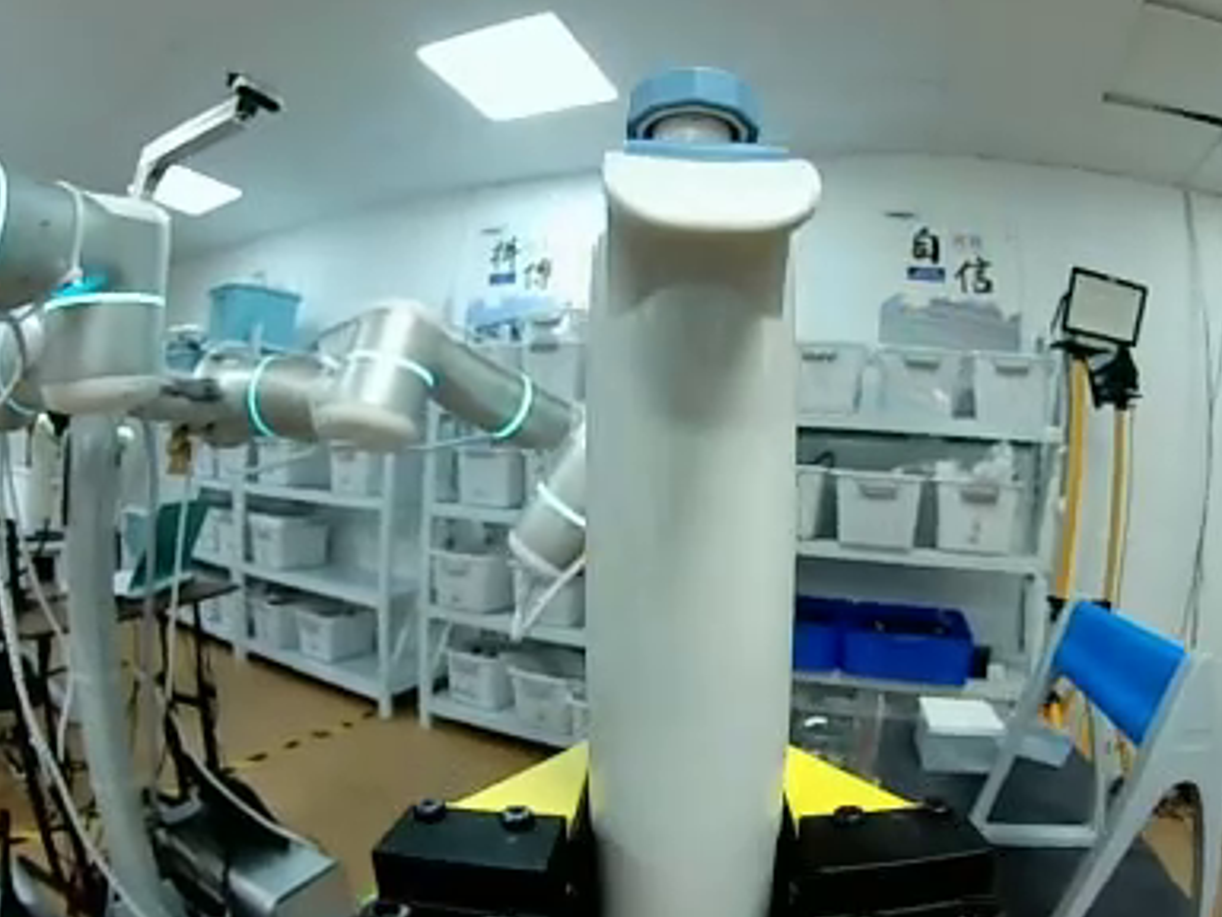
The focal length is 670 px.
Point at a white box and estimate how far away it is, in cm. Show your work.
Position in the image: (876, 501)
Edges: (838, 511), (918, 511)
Size in the image = 918 − 838 = 80 px
True size ≈ 25.1 cm
Depth = focal length × true size ÷ size in the image = 670 × 25.1 ÷ 80 = 210.2 cm
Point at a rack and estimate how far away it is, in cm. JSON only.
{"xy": [380, 676], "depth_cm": 267.0}
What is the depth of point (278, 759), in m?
2.028
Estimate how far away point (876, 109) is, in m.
2.264
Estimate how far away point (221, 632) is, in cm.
316.4
